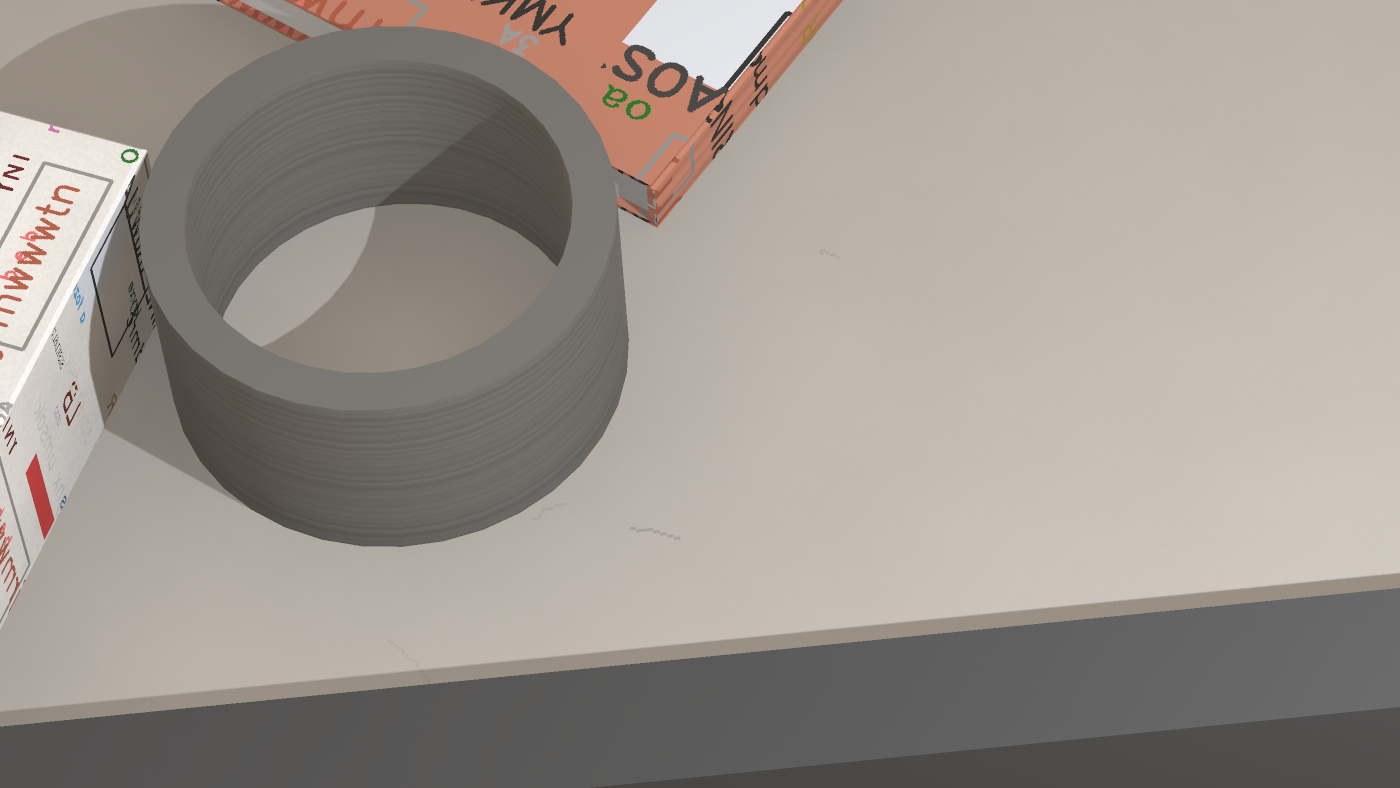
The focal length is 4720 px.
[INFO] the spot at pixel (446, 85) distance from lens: 0.944 m
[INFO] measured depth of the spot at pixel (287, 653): 0.919 m
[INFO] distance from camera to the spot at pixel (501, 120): 0.944 m
